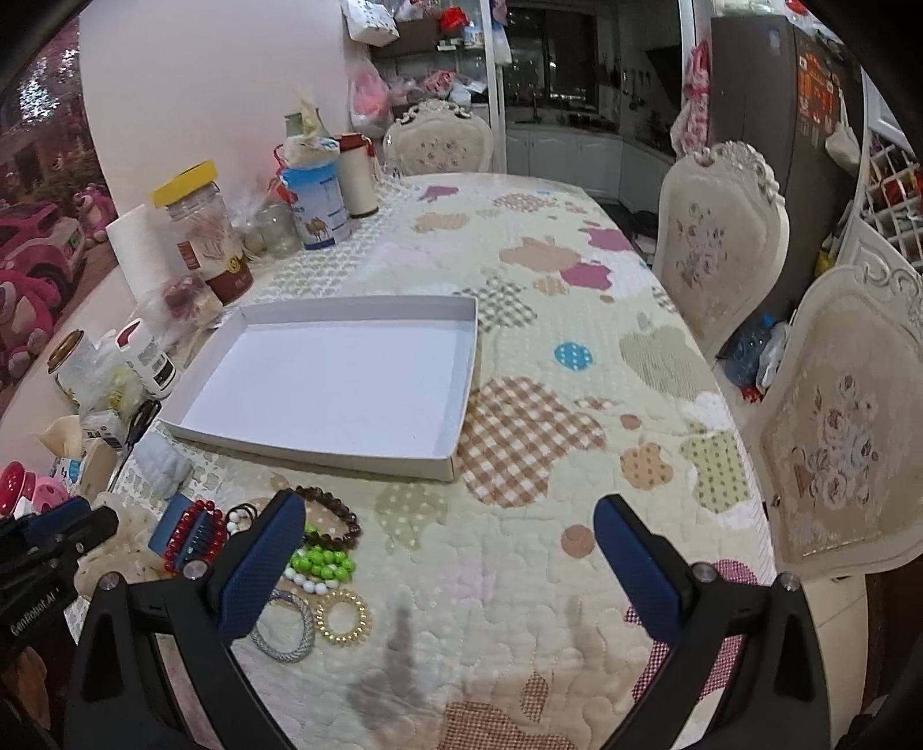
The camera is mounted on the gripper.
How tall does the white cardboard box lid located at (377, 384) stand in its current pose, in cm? It's 3.3 cm tall.
